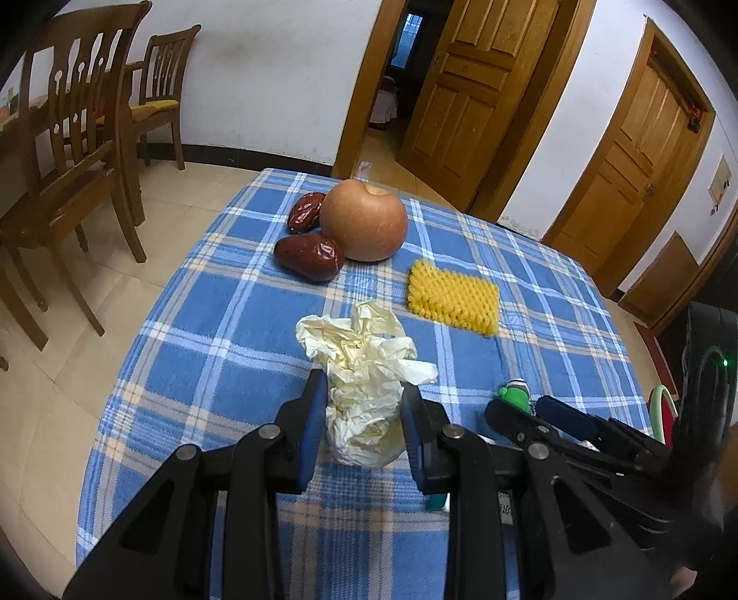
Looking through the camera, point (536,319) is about 0.26 m away.
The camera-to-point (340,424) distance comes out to 0.11 m.
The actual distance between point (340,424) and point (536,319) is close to 0.25 m.
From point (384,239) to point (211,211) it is 1.24 m.
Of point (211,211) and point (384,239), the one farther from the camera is point (211,211).
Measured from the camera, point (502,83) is 1.14 m away.
